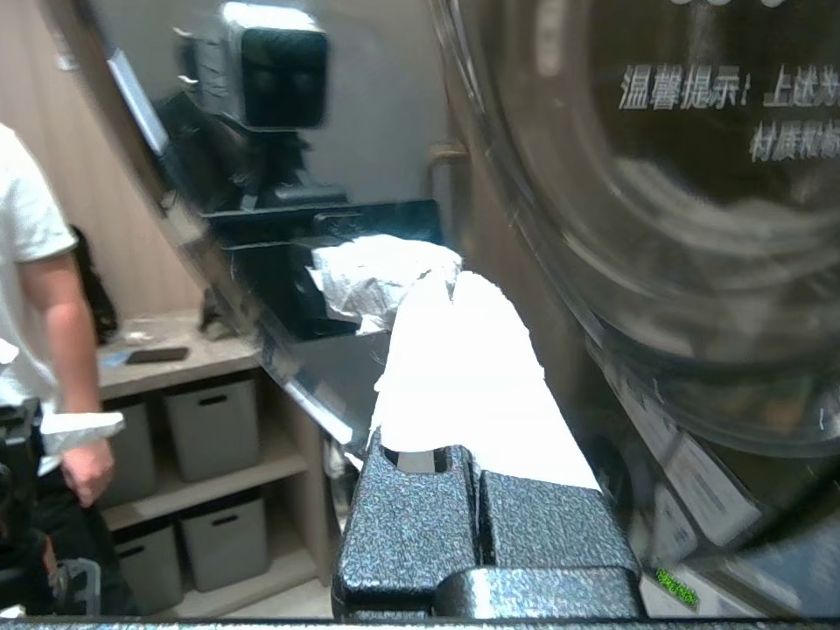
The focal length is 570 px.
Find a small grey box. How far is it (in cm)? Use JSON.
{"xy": [213, 414], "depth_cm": 167.3}
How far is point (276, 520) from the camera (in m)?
2.126
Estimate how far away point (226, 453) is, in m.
1.748
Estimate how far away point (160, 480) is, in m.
1.693
